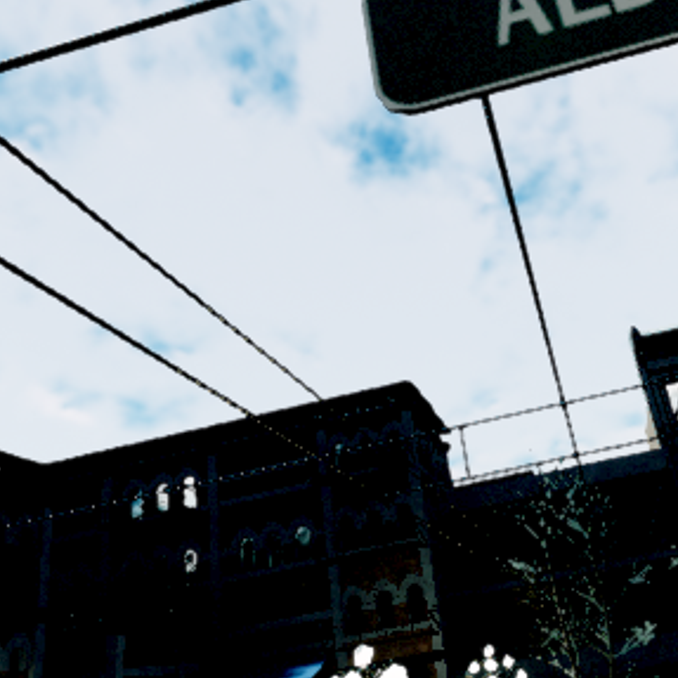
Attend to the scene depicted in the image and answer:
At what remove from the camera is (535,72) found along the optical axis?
1715mm

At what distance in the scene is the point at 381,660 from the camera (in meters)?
23.1

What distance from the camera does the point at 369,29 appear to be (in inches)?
76.2

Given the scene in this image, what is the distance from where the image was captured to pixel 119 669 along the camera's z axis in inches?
810

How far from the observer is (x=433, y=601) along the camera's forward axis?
75.3ft

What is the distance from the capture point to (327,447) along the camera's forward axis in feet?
85.9
